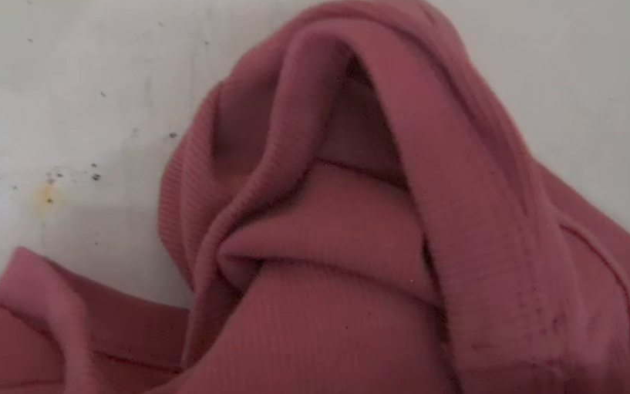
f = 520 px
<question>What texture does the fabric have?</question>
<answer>The fabric has a fine ribbed texture.</answer>
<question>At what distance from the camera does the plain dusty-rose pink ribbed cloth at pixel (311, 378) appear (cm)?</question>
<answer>About 10.4 centimeters</answer>
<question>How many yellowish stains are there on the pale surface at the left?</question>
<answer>There is one yellowish stain.</answer>
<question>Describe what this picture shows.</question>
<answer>A crumpled, dusty-pink ribbed cloth or garment lies in folds on a pale surface with some dark specks and a yellowish stain.</answer>
